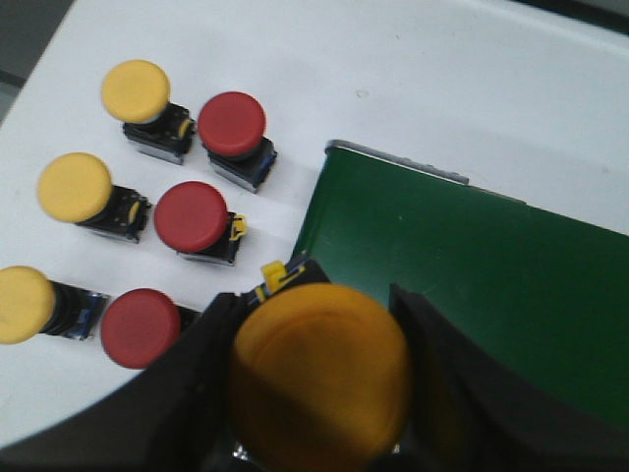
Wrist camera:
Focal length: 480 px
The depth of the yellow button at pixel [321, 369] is 95 millimeters.
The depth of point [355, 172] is 264 millimeters.
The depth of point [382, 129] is 344 millimeters.
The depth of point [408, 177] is 264 millimeters.
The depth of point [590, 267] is 254 millimeters.
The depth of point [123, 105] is 264 millimeters.
